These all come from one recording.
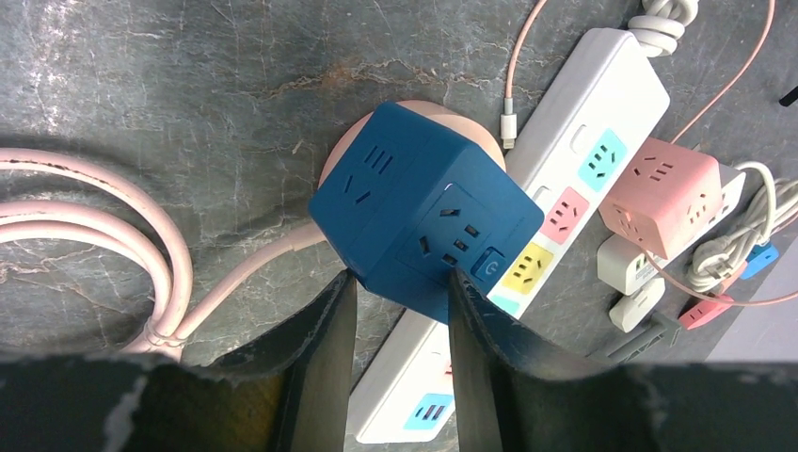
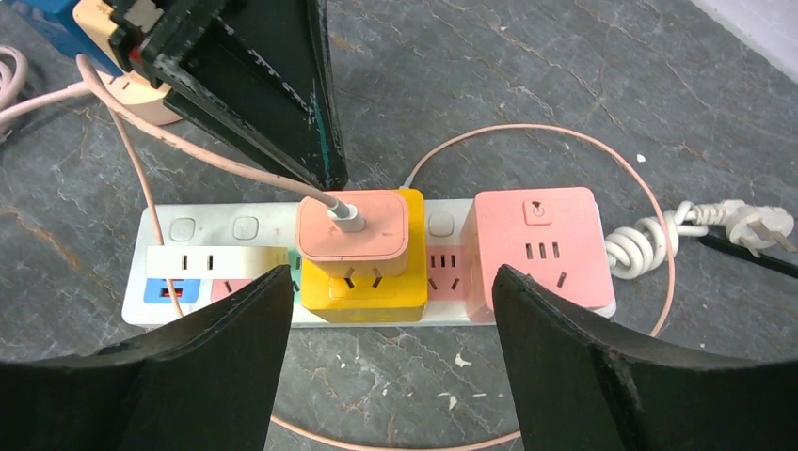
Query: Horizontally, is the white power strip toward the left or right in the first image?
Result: right
